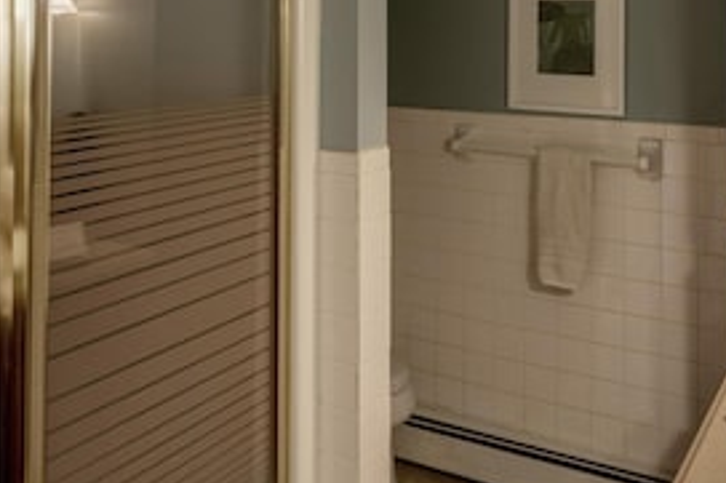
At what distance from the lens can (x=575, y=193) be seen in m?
2.70

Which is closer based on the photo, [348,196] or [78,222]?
[78,222]

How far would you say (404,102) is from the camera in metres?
3.06

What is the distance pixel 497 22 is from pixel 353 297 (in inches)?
47.6

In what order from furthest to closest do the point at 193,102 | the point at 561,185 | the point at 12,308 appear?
the point at 561,185 > the point at 193,102 > the point at 12,308

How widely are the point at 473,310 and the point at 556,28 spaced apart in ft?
3.33

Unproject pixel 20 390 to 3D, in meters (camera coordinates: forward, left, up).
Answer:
(1.45, 0.55, -0.23)

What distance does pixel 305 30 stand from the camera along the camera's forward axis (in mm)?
1959

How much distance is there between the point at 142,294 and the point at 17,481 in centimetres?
37

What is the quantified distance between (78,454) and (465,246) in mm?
1695

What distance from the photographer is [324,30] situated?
1.99m

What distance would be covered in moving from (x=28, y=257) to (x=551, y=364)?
1924 mm

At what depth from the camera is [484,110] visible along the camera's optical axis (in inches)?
113

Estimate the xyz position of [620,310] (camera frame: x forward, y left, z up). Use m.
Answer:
(2.75, -0.82, -0.21)

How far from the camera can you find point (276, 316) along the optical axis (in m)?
2.05

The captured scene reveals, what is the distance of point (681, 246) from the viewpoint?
2.61m

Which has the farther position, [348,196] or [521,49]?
[521,49]

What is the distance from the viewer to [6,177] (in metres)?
1.38

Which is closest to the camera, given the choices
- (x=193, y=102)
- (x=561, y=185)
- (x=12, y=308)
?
(x=12, y=308)

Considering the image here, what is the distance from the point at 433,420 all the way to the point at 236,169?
1617mm

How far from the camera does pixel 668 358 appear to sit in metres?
2.69

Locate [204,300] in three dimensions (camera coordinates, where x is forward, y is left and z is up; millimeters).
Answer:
(1837, 326, -113)

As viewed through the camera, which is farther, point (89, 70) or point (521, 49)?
point (521, 49)
